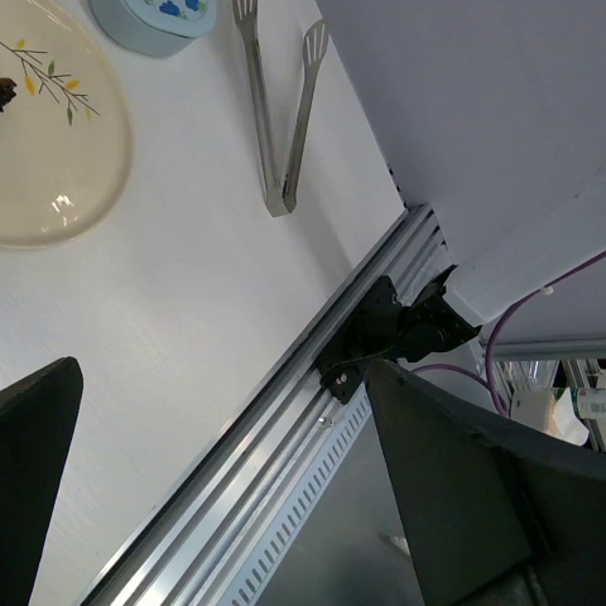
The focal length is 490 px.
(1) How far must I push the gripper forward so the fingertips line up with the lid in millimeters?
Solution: 389 mm.
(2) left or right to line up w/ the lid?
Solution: Left.
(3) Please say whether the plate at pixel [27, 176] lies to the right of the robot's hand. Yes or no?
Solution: No.
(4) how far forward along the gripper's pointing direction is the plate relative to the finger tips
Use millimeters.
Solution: 225 mm.
